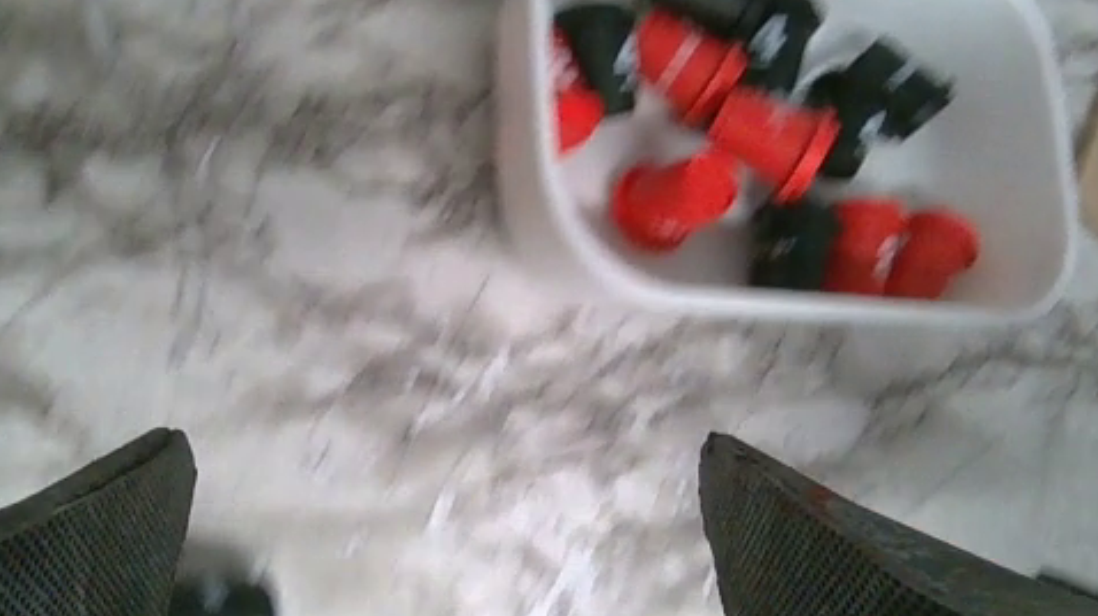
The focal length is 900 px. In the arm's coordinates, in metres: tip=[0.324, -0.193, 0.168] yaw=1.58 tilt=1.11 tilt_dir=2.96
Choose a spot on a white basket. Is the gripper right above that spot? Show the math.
White basket: pixel (991, 159)
Where the gripper would land: (258, 484)
Offset right in the picture ≈ 0.312 m
Offset up in the picture ≈ 0.144 m
Picture right, in the arm's axes = (cos(yaw), sin(yaw)) = (cos(1.58), sin(1.58)) = (-0.009, 1.000)
Picture up, in the arm's axes = (-sin(yaw), cos(yaw)) = (-1.000, -0.009)
Move = offset right × picture right + offset up × picture up = 0.312 × (-0.009, 1.000) + 0.144 × (-1.000, -0.009) = (-0.147, 0.311) m
New position = tip + move = (0.324, -0.193) + (-0.147, 0.311) = (0.177, 0.118) m
Distance to move = √((-0.147)² + 0.311²) = 0.344 m
Lined up (within 0.02 m)? 0.344 ≥ 0.02, so no
